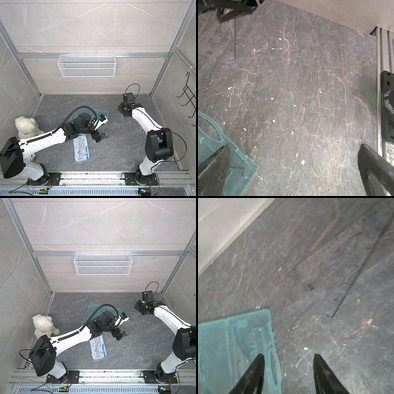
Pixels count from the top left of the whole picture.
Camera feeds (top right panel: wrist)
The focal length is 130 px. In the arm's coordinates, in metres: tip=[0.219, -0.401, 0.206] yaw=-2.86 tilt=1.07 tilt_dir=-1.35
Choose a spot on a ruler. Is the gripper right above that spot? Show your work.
Ruler: at (212, 43)
Going straight down, the gripper lands at: (283, 167)
Gap right in the picture ≈ -0.214 m
Gap up in the picture ≈ 0.275 m
Picture right, in the arm's axes = (cos(yaw), sin(yaw)) = (cos(-2.86), sin(-2.86)) = (-0.961, -0.278)
Picture up, in the arm's axes = (-sin(yaw), cos(yaw)) = (0.278, -0.961)
Move = gap right * picture right + gap up * picture up = -0.214 * (-0.961, -0.278) + 0.275 * (0.278, -0.961) = (0.282, -0.205) m
New position = tip + move = (0.219, -0.401) + (0.282, -0.205) = (0.501, -0.606) m
Length of the move = sqrt(0.282^2 + (-0.205)^2) = 0.349 m
Lined up (within 0.02 m)? 0.349 >= 0.02, so no
